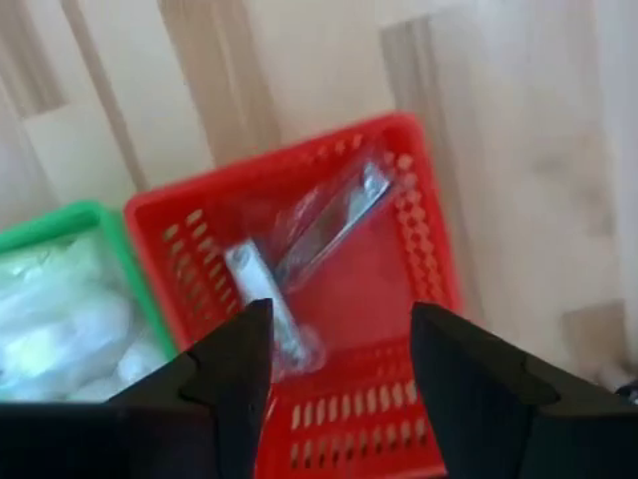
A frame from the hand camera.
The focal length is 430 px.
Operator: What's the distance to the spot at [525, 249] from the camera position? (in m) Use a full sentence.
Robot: The camera is separated from the spot at [525, 249] by 0.215 m.
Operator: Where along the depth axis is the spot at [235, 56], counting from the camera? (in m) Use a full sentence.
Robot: The z-distance from the camera to the spot at [235, 56] is 0.195 m.
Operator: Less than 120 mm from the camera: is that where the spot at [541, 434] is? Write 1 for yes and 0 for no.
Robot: 1
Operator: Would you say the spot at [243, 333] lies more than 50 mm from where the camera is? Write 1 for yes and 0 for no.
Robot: 1
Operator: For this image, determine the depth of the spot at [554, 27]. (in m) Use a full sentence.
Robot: Relative to the camera, the spot at [554, 27] sits at a depth of 0.187 m.
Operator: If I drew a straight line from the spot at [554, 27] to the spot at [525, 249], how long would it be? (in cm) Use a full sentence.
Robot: The 3D distance between the spot at [554, 27] and the spot at [525, 249] comes to 9.9 cm.
